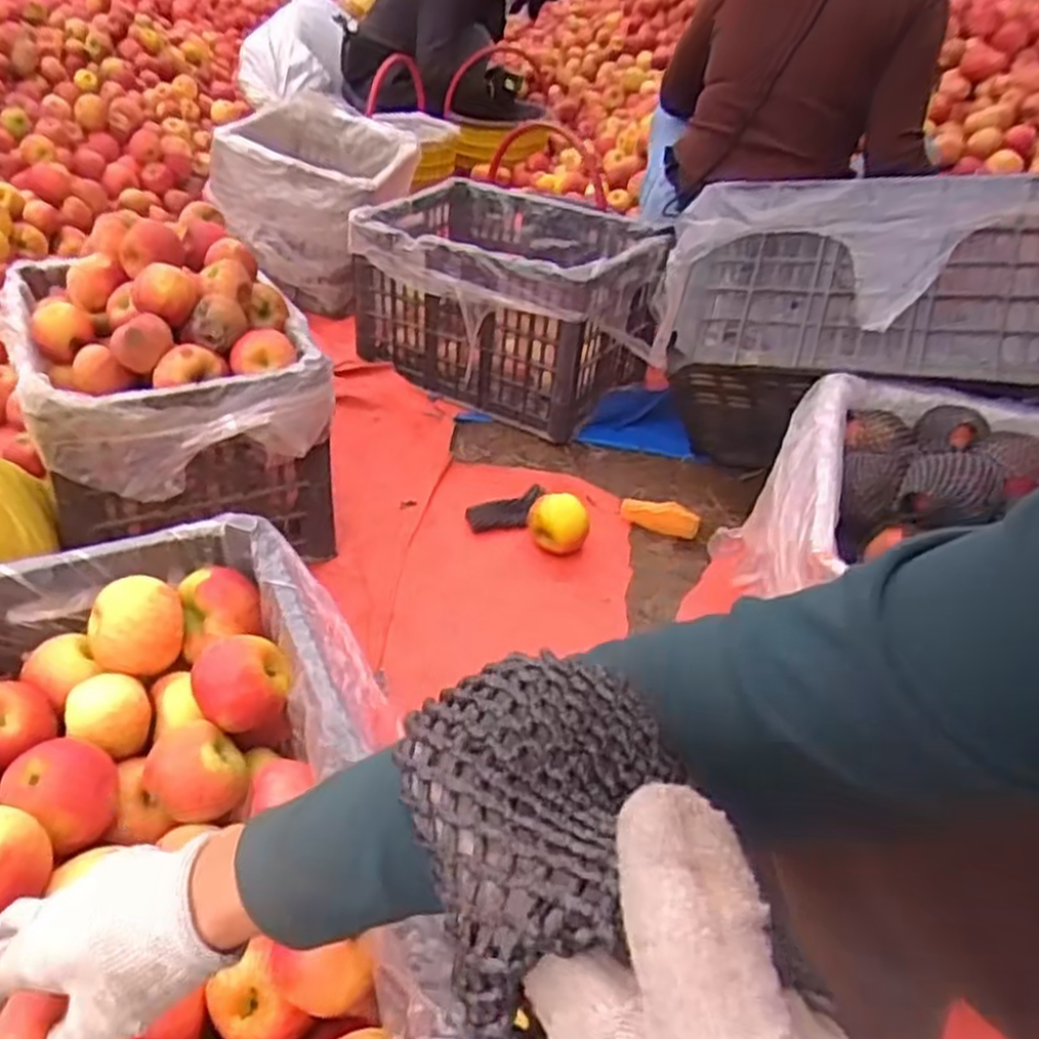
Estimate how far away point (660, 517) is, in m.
1.22
